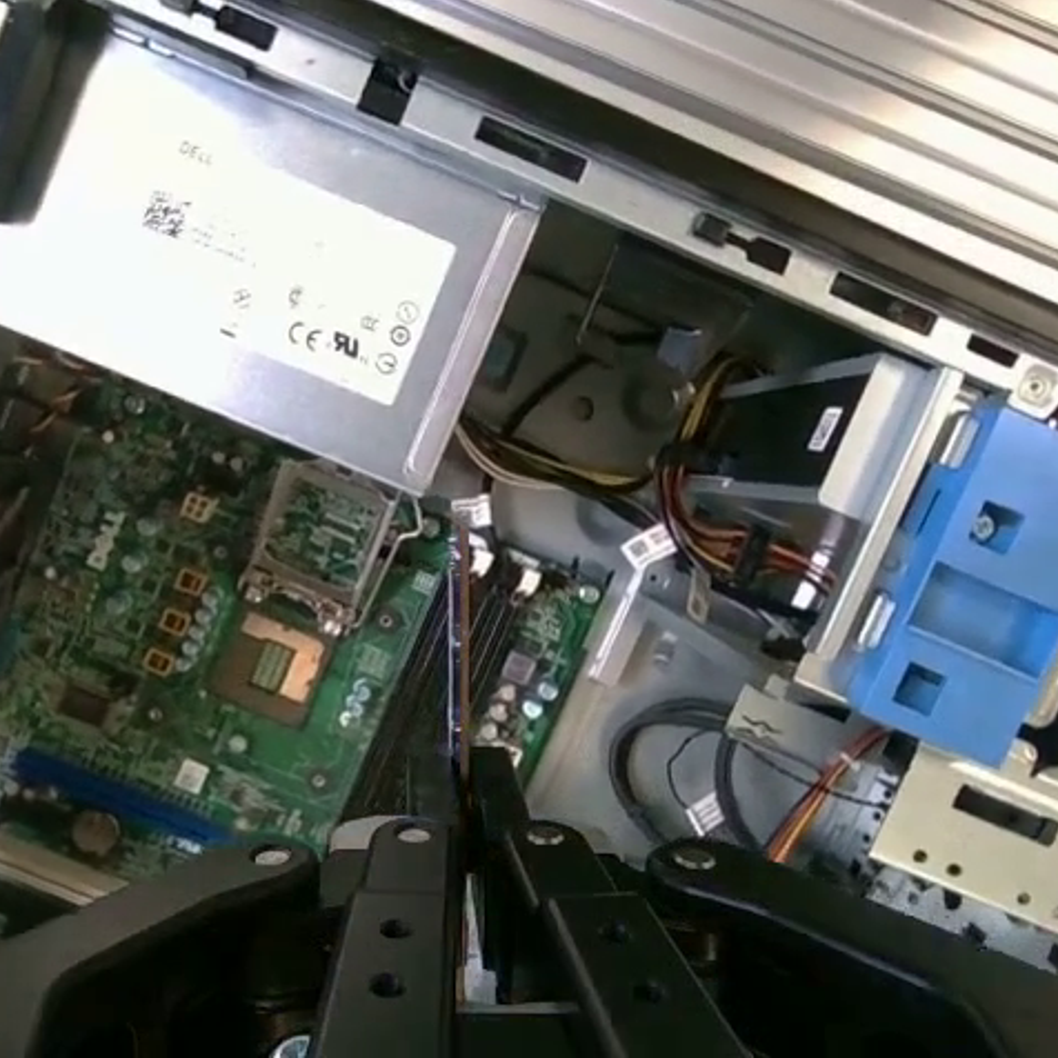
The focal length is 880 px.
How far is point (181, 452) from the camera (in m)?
0.36
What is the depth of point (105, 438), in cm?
35.0
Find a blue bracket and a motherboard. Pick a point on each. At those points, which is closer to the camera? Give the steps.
Blue bracket: pixel (1007, 525), depth ≈ 21.4 cm
Motherboard: pixel (227, 612), depth ≈ 36.7 cm
Comparison: 21.4 < 36.7
Answer: blue bracket
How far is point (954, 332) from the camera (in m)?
0.21
